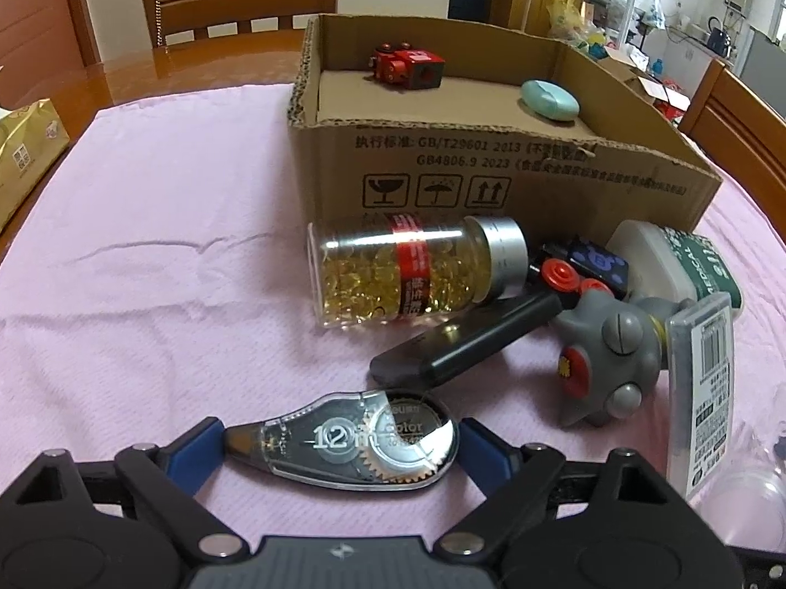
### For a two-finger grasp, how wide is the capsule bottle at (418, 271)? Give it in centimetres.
4.1 centimetres

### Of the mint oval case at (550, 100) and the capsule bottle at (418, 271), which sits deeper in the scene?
The mint oval case

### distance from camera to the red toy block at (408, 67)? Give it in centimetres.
28.7 centimetres

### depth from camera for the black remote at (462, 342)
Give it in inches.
4.9 inches

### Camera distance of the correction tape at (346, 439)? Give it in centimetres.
13.8 centimetres

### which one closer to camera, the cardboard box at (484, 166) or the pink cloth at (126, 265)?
The cardboard box

